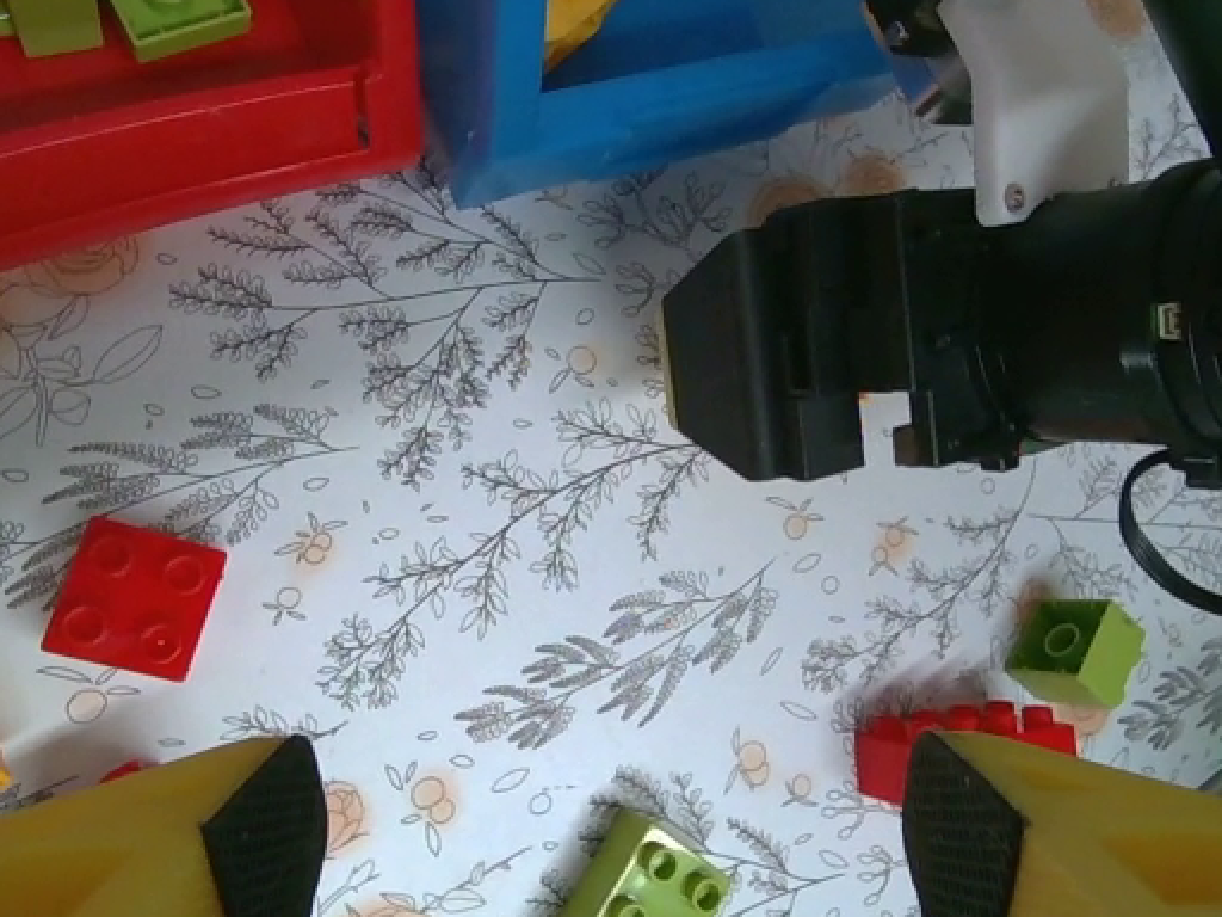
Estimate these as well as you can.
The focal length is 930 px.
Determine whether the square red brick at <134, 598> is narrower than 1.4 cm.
No.
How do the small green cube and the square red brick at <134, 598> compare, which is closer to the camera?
The square red brick.
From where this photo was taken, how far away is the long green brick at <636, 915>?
25 cm.
